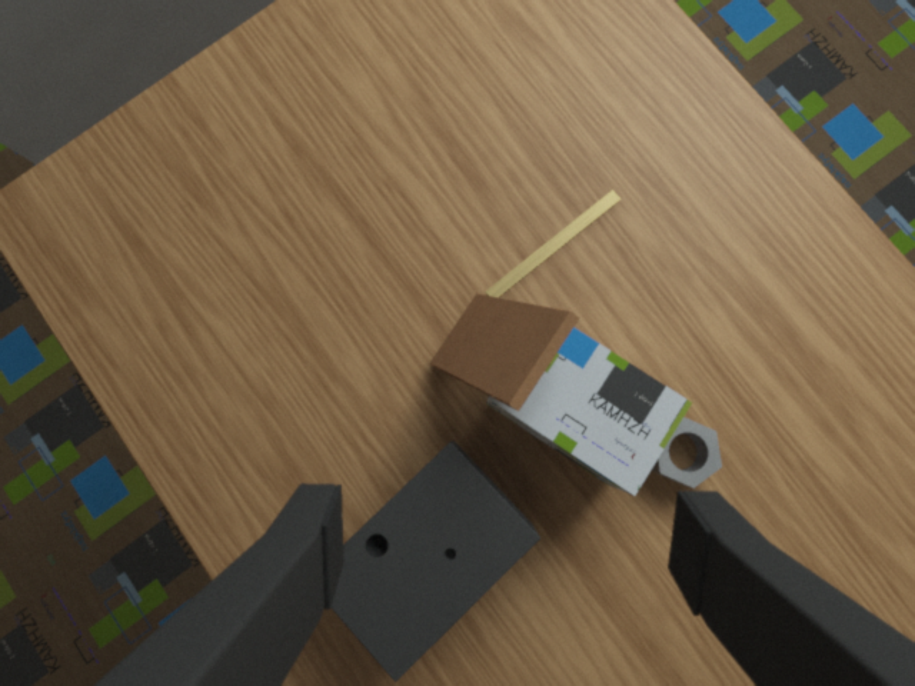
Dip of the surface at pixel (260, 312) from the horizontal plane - 0 degrees
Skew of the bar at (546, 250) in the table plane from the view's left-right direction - 39 degrees
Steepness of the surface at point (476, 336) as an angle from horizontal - 60 degrees
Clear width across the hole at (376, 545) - 0.013 metres
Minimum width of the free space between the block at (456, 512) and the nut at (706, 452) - 0.086 metres
